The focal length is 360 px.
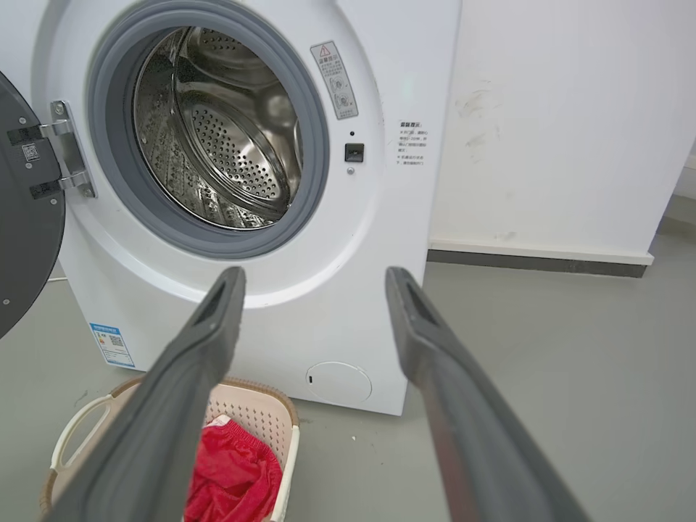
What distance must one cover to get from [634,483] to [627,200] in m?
0.698

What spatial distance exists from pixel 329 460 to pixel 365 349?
0.688 feet

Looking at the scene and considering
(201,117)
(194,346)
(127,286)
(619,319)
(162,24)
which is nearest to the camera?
(194,346)

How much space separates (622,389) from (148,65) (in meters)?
1.027

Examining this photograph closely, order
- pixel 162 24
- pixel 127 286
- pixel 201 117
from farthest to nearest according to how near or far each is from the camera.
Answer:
pixel 201 117, pixel 127 286, pixel 162 24

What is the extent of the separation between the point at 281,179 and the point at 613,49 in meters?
0.793

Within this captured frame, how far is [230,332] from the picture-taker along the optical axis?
91mm

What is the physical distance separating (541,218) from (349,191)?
784 mm

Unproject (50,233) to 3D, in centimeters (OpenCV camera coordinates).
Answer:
(-42.5, -4.0, 46.3)

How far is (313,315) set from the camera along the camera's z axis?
549 mm

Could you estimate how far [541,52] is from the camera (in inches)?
33.19

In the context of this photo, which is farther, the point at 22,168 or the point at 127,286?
the point at 127,286

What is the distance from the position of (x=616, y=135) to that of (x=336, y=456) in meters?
0.967

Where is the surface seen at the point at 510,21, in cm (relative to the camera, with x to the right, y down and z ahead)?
(35.7, -53.2, 81.9)

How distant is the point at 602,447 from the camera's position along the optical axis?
0.645m

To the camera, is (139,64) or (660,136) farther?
(660,136)

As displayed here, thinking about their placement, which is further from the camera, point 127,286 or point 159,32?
point 127,286

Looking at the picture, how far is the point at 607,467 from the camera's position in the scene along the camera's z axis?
0.614 meters

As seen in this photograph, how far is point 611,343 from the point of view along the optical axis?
86.6 centimetres

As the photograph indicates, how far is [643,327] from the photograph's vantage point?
912mm

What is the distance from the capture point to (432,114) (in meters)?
0.384

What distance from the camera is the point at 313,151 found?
1.432 ft

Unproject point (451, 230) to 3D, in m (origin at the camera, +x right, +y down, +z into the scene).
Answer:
(0.298, -0.088, 1.093)
